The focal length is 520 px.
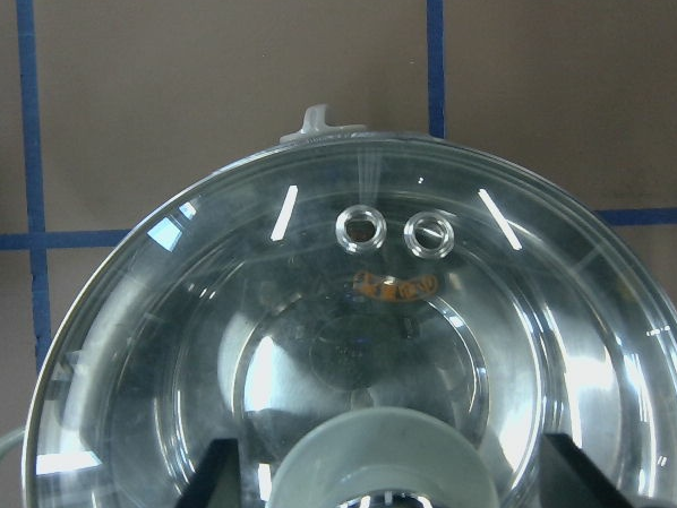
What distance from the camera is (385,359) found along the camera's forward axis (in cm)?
26.6

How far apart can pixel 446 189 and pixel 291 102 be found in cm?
15.6

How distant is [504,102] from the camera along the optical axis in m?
0.309

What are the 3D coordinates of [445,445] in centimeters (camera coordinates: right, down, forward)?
(3.0, 5.4, 14.7)

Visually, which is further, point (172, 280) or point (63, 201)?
point (63, 201)

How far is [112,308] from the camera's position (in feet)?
0.600

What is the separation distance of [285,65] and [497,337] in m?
0.194

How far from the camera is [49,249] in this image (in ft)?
1.030

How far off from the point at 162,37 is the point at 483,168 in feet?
0.727

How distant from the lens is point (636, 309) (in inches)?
7.10

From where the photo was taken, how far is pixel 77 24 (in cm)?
30.7

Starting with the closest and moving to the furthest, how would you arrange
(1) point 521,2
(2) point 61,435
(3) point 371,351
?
(2) point 61,435, (3) point 371,351, (1) point 521,2

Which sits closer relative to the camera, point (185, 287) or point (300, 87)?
point (185, 287)

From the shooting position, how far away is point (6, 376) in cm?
31.8

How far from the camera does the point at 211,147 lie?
31.0cm

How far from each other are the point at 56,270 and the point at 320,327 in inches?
7.03

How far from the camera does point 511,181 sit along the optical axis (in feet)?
0.590

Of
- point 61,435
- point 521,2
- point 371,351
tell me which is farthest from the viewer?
point 521,2

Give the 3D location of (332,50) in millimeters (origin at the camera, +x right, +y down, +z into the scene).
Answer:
(-4, -120, 307)

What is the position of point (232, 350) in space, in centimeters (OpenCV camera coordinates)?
(-4.5, 4.1, 22.3)

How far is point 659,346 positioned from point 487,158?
0.293 ft

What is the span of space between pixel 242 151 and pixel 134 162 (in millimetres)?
64
